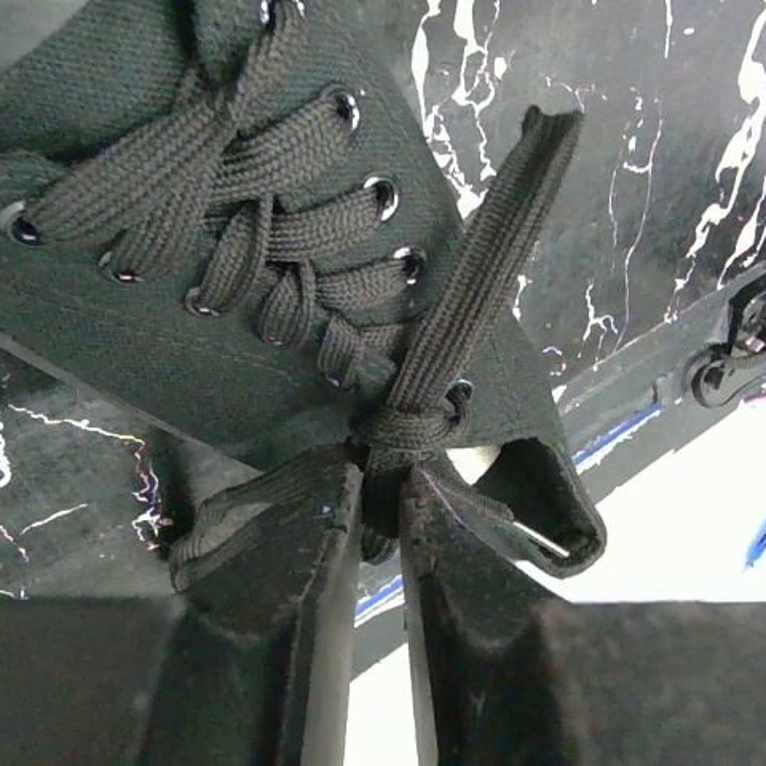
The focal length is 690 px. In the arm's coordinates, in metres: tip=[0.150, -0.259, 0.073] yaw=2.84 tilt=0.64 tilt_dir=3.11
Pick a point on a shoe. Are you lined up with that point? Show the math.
Shoe: at (168, 216)
Where the gripper would land if lowered vertically: (329, 421)
Gap right in the image ≈ -0.029 m
Gap up in the image ≈ 0.063 m
Image right, in the arm's axes = (cos(yaw), sin(yaw)) = (cos(2.84), sin(2.84)) = (-0.955, 0.297)
Image up, in the arm's axes = (-sin(yaw), cos(yaw)) = (-0.297, -0.955)
Move = gap right × image right + gap up × image up = -0.029 × (-0.955, 0.297) + 0.063 × (-0.297, -0.955) = (0.009, -0.069) m
Target = tip + move = (0.150, -0.259) + (0.009, -0.069) = (0.159, -0.328) m
Distance to move = √(0.009² + (-0.069)²) = 0.070 m
Lined up (within 0.02 m)? 0.070 ≥ 0.02, so no
